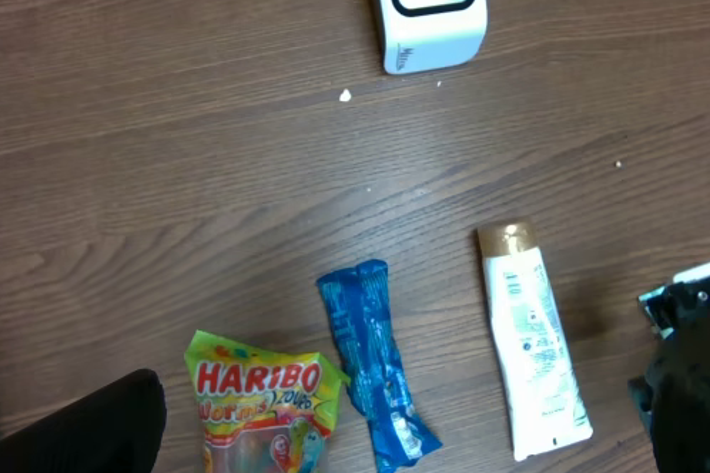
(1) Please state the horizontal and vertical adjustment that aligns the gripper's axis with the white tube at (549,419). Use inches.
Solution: 5.2 to the right; 10.2 down
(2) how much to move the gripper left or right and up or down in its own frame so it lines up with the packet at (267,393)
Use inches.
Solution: 4.1 to the left; 7.9 down
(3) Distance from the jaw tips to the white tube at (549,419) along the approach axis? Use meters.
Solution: 0.227
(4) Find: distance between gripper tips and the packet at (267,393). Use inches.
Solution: 11.9
